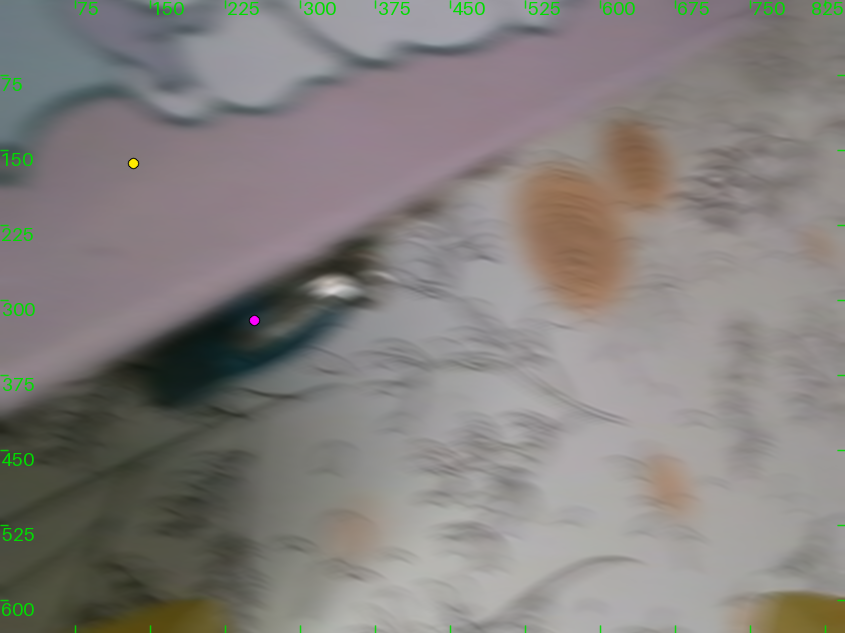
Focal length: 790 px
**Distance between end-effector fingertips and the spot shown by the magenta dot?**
48 millimetres

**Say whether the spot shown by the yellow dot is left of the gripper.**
yes

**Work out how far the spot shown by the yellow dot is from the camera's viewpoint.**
48 millimetres

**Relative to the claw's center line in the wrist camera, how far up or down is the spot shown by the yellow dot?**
61 millimetres up

